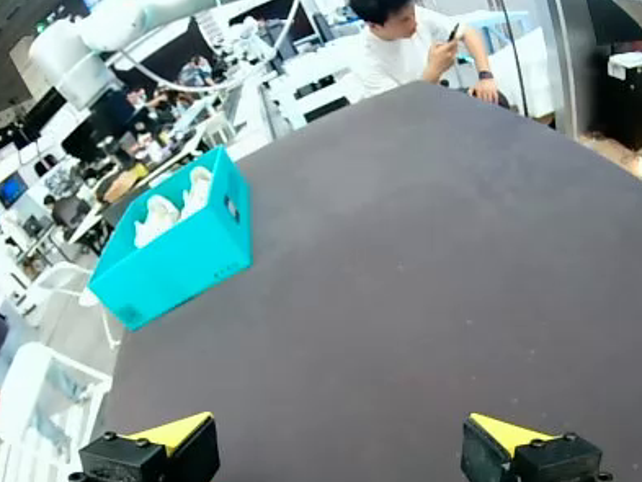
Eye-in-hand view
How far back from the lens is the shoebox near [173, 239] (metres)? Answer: 0.533
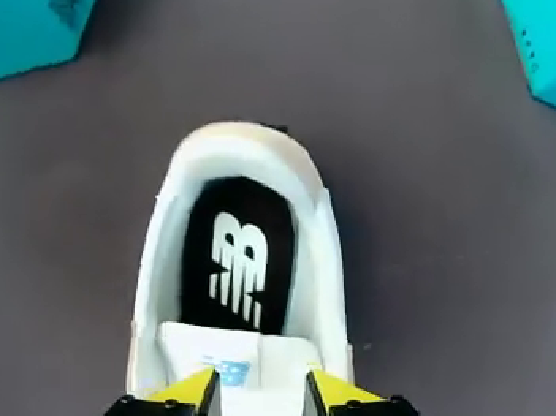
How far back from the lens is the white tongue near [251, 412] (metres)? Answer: 0.127
